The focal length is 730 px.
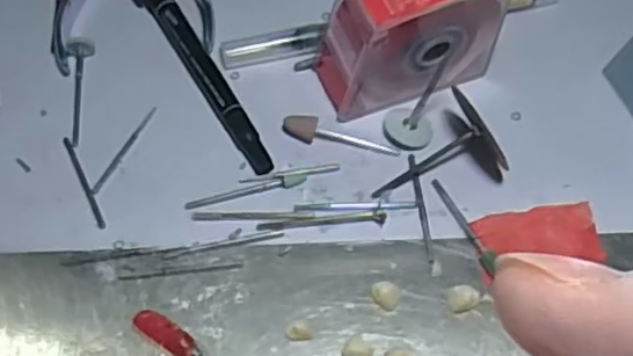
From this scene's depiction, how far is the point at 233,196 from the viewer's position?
10.69 inches

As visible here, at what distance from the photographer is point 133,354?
24.2 cm

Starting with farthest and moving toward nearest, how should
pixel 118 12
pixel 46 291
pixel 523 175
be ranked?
pixel 118 12 → pixel 523 175 → pixel 46 291

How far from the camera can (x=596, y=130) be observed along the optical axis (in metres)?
0.289

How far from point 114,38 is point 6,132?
60mm

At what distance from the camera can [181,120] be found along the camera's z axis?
289mm

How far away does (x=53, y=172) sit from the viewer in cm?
27.7

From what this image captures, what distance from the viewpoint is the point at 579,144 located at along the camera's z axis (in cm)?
28.6

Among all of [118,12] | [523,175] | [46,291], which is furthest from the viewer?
[118,12]

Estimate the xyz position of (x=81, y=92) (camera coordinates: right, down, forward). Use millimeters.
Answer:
(-96, -35, 295)

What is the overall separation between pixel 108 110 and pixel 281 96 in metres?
0.070

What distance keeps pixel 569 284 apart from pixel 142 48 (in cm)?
25.1

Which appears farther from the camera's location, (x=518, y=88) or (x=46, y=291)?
(x=518, y=88)

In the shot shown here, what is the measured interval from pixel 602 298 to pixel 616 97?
0.751 feet

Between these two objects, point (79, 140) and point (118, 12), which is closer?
point (79, 140)

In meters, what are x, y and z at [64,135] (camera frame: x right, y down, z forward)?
(-0.100, -0.017, 0.285)

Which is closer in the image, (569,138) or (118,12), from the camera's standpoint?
(569,138)

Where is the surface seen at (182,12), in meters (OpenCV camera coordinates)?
(-0.056, -0.069, 0.305)

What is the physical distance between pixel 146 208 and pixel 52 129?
54mm

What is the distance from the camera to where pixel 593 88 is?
0.976 ft

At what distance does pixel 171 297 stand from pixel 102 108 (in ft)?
0.287

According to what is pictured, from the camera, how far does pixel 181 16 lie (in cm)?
30.4

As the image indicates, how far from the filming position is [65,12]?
31.2 cm
